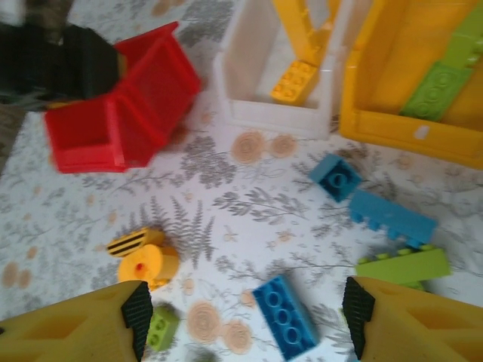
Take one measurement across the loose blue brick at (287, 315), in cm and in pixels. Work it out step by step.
Actual size ≈ 3.4 cm
Endpoints: (269, 325), (304, 307)
Size in pixels = sqrt((304 - 269)^2 + (325 - 307)^2) = 39 px
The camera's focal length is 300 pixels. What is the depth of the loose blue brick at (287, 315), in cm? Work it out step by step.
Distance from the camera = focal length * actual size / size in pixels = 300 * 3.4 / 39 = 26.2 cm
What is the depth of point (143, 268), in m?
0.315
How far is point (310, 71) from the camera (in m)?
0.308
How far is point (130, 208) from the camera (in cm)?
39.1
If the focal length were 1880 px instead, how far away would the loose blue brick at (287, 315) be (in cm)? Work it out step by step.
Distance from the camera = focal length * actual size / size in pixels = 1880 * 3.4 / 39 = 163.9 cm
